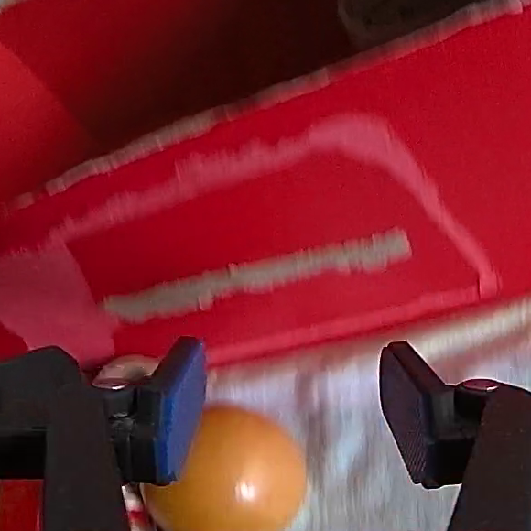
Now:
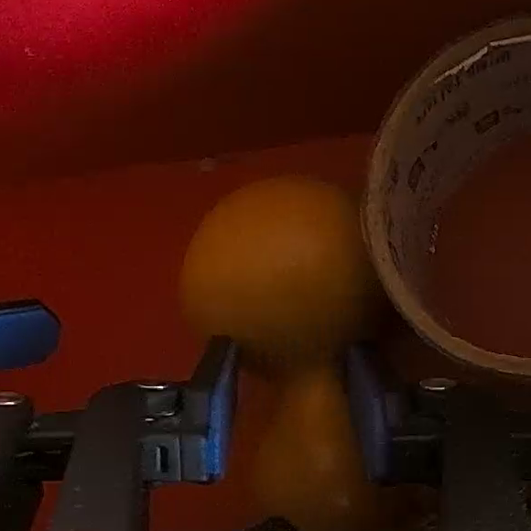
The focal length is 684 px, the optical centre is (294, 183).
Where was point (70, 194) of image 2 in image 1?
[169, 129]
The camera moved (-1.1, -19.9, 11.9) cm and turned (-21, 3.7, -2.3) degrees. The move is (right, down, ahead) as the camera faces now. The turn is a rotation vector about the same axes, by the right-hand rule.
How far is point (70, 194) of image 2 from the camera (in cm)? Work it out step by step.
Same point in image 1: (169, 129)
Lens distortion: too large to triangulate
Estimated depth ≈ 27.5 cm
